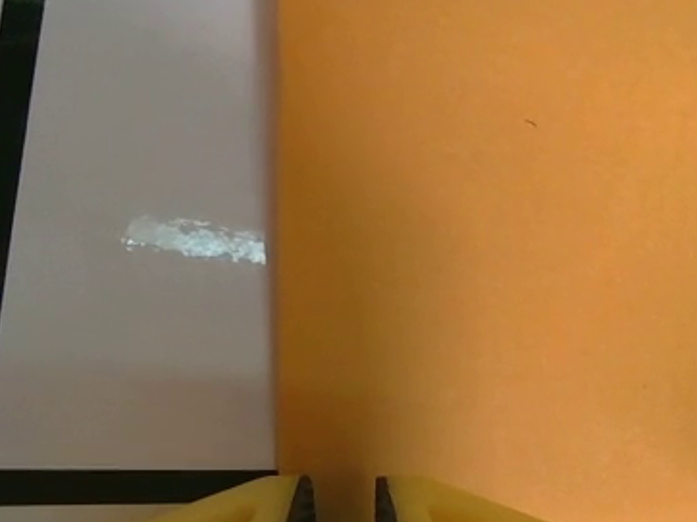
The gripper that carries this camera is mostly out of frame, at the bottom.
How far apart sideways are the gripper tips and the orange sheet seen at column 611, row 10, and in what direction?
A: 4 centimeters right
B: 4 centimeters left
A

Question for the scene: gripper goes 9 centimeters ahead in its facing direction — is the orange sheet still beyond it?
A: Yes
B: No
B

